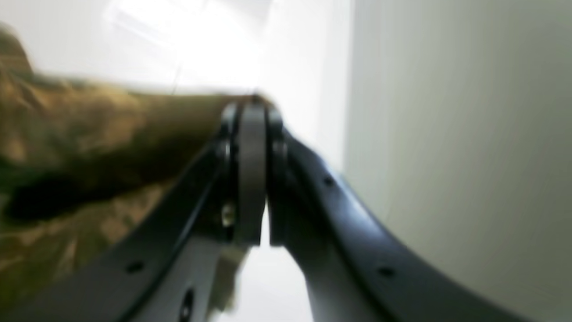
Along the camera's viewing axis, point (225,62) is 509 millimetres out.
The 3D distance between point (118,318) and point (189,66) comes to 470 millimetres.
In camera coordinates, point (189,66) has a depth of 468 millimetres.
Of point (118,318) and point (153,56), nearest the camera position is point (118,318).
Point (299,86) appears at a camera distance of 596 millimetres.
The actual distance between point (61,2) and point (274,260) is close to 447 millimetres.
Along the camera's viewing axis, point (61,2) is 380 millimetres out.
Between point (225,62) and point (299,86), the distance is 153 millimetres.
